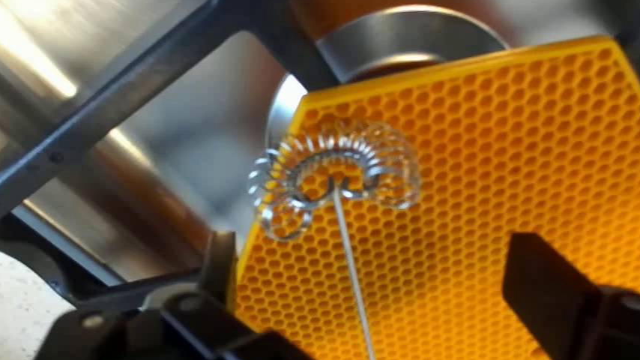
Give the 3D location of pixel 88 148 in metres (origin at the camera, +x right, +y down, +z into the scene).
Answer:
(-0.081, -0.011, 0.185)

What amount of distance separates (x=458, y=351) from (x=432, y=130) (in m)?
0.117

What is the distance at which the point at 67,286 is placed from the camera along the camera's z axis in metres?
0.221

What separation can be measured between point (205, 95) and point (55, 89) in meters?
0.065

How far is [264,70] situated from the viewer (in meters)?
0.251

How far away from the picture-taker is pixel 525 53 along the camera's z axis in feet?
0.586

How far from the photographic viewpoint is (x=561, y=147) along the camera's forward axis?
0.648 feet

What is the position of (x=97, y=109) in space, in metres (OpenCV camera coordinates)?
(-0.074, -0.024, 0.177)

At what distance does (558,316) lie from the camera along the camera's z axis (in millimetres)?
138

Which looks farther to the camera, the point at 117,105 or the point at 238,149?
the point at 238,149

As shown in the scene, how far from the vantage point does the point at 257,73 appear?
0.251 metres

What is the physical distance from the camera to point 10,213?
0.209 metres

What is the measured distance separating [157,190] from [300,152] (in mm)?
123

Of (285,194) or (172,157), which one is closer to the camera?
(285,194)

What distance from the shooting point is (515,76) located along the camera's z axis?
183 millimetres

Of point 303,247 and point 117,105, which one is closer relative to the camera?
point 117,105

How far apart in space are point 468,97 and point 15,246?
180 mm

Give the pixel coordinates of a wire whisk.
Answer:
(347, 246)
